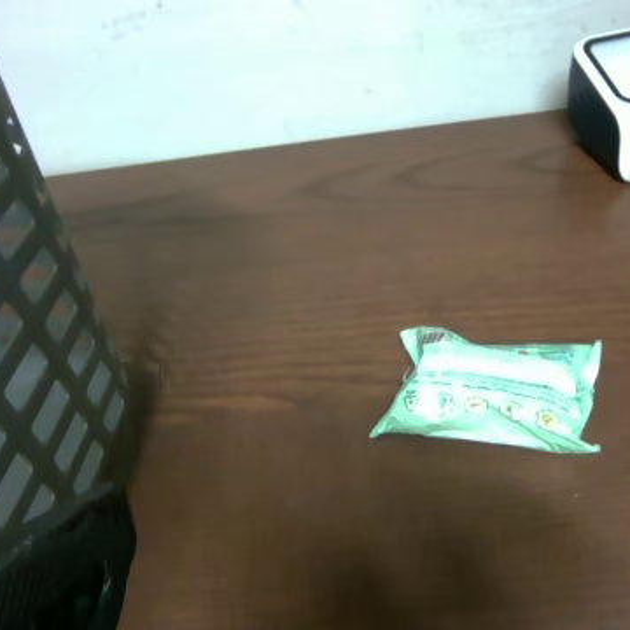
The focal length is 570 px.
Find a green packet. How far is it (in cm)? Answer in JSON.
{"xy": [497, 394], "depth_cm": 31.9}
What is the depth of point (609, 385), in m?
0.339
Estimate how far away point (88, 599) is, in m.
0.086
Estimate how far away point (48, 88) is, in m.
0.541
